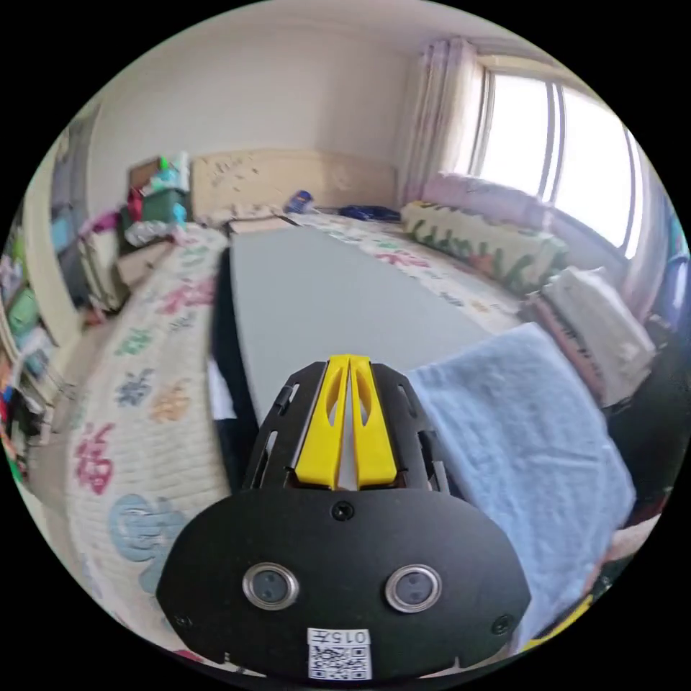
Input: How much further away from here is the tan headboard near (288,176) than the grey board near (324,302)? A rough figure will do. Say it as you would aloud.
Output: Nine hundred five millimetres.
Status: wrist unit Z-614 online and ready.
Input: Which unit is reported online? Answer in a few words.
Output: Z-614
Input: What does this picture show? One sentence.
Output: A black gripper with yellow fingers faces a large grey board on a bed with a patterned cover, with a light blue cloth to the right and a bright window beyond.
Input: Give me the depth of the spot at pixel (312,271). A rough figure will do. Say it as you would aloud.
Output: Four hundred seventy-five millimetres.
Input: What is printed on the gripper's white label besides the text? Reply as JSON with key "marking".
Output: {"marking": "QR code"}
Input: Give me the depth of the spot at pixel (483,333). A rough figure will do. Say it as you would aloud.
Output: Three hundred fifty millimetres.
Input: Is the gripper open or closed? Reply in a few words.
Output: Closed, or nearly so
